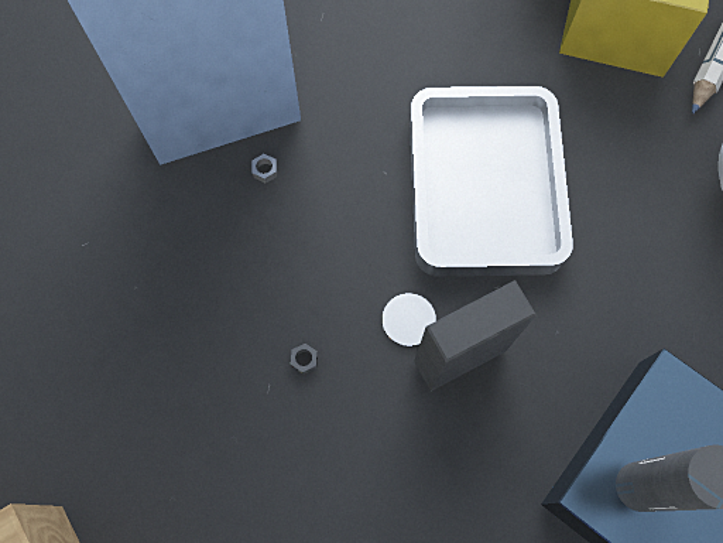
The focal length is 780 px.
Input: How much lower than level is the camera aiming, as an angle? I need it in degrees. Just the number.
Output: 72
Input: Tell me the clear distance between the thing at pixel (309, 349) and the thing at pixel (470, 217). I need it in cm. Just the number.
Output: 5.3
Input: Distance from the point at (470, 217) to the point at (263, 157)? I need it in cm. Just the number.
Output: 8.8
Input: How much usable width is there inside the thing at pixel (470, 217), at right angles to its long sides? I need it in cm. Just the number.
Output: 5.1
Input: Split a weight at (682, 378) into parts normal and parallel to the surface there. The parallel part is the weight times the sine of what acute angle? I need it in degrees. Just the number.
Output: 0
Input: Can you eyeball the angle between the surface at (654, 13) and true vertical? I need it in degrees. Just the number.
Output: 0
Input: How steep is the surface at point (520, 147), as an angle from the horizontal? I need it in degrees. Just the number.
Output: 0
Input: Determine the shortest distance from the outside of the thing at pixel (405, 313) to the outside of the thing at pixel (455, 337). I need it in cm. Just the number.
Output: 0.5
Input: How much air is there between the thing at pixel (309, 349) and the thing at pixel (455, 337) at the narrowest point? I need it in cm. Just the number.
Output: 3.7
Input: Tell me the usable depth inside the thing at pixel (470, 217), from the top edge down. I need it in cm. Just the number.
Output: 0.8
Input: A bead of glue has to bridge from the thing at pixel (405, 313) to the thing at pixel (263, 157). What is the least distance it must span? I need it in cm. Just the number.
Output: 7.0
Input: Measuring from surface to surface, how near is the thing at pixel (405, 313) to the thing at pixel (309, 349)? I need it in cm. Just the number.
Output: 2.7
